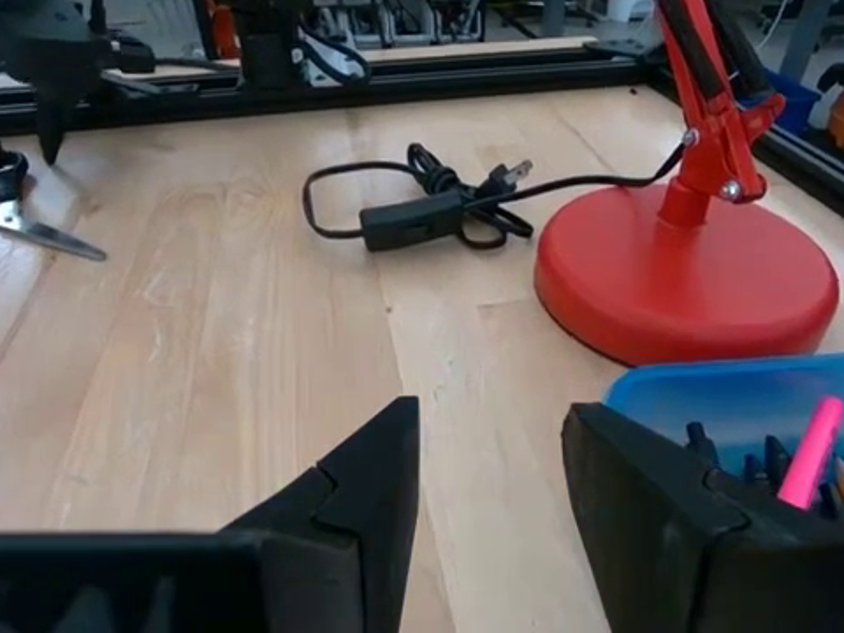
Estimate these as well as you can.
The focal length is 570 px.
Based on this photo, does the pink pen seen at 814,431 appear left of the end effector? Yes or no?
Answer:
no
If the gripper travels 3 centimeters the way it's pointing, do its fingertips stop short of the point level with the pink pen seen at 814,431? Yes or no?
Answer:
yes
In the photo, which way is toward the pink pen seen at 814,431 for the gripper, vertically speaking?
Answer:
down
